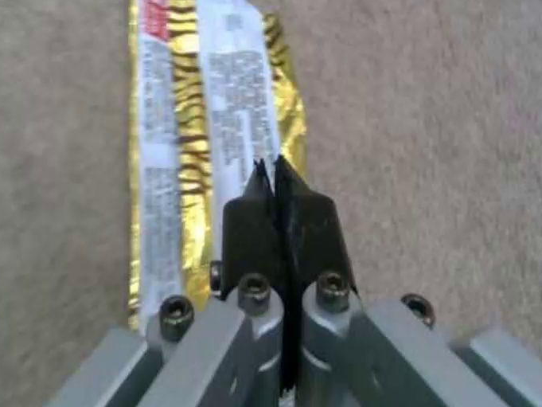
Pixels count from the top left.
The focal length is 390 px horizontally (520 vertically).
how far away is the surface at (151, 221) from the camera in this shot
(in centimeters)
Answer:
15.0
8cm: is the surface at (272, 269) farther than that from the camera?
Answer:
yes
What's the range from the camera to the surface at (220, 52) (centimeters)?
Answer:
18.2
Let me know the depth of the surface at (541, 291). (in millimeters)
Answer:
226
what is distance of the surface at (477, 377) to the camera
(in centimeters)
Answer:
6.9
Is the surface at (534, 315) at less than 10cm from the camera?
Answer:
no
